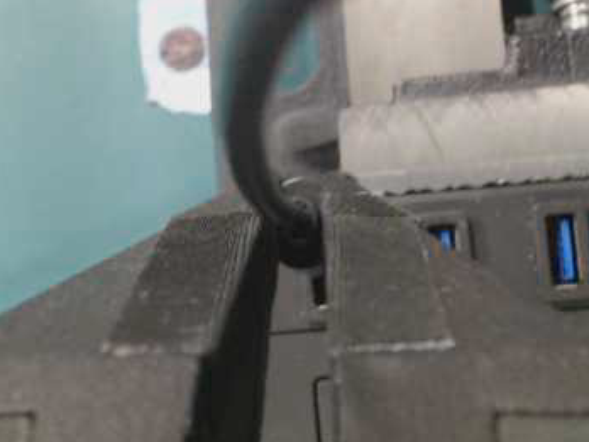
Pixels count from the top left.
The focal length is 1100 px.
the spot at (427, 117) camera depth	0.20 metres
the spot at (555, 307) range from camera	0.19 metres
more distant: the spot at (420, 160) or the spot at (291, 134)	the spot at (291, 134)
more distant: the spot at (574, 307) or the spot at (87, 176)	the spot at (87, 176)
